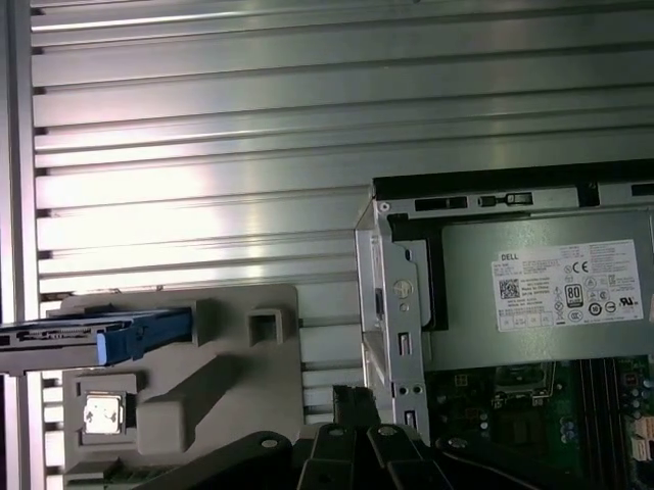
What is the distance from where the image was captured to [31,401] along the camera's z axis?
36.9 cm

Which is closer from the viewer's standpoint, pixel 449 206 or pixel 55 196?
pixel 449 206

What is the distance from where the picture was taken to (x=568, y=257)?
0.213 m

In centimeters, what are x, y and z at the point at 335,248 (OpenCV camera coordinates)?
(1.0, -0.4, 37.1)

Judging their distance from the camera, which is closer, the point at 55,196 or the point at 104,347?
the point at 104,347

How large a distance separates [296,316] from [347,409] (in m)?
0.230

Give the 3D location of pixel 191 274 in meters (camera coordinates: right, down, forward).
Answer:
(-0.123, 0.020, 0.373)

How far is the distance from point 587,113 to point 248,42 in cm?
32.3

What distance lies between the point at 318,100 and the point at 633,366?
36.7 centimetres

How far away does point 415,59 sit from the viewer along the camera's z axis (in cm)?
37.7

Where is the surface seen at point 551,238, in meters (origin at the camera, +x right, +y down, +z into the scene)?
(0.120, -0.008, 0.213)

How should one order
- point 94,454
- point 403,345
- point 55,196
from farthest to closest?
point 55,196
point 94,454
point 403,345

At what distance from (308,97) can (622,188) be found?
0.266 meters

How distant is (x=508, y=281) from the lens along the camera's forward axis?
0.213 m

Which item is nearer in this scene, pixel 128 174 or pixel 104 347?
pixel 104 347

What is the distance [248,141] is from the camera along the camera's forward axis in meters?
0.378

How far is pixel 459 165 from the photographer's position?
0.371 m

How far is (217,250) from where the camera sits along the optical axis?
373 mm

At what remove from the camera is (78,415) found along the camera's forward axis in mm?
356

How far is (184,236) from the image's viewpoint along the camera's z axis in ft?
1.230

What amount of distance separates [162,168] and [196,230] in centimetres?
6.7

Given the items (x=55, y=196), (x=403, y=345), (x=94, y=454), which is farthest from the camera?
(x=55, y=196)

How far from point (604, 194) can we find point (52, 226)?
43.6 cm
